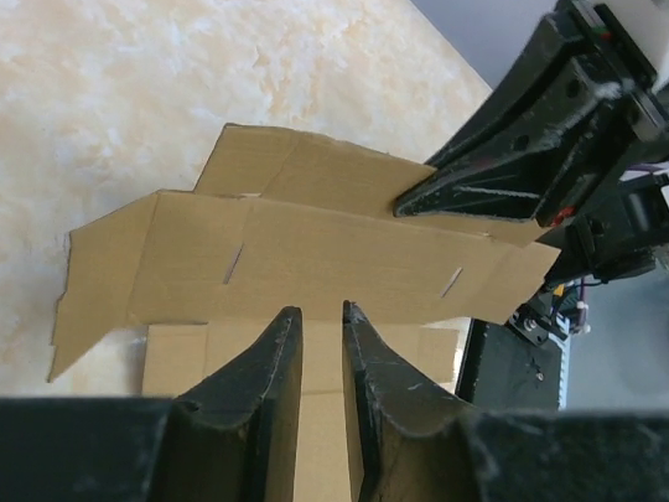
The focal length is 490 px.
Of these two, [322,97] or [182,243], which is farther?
[322,97]

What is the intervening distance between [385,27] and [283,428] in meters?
0.569

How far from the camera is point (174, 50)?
0.370 meters

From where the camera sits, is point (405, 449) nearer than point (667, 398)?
Yes

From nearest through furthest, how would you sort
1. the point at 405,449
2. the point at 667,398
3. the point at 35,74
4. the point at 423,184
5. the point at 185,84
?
the point at 405,449 < the point at 423,184 < the point at 35,74 < the point at 185,84 < the point at 667,398

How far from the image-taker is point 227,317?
1.000 feet

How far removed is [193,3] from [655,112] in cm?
35.3

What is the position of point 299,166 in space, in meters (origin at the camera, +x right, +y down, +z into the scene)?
(-0.017, -0.040, 0.232)

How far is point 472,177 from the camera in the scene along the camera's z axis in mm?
256

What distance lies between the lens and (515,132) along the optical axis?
23.4 centimetres

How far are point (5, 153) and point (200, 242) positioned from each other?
134 millimetres

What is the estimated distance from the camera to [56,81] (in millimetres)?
305

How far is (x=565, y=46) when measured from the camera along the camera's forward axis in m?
0.212

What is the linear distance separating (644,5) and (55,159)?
31.1cm

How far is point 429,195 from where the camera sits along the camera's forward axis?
266mm

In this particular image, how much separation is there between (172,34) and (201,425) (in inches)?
15.69

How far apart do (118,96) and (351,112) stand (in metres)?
0.223

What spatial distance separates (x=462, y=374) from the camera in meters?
0.445

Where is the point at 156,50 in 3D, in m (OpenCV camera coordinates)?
(-0.135, -0.152, 0.361)

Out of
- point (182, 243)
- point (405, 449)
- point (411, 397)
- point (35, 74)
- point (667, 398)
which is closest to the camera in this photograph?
point (405, 449)

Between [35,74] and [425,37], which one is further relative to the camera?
[425,37]

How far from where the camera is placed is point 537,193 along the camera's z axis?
10.38 inches

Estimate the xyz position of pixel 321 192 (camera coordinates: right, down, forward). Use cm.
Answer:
(-0.7, -3.0, 25.3)
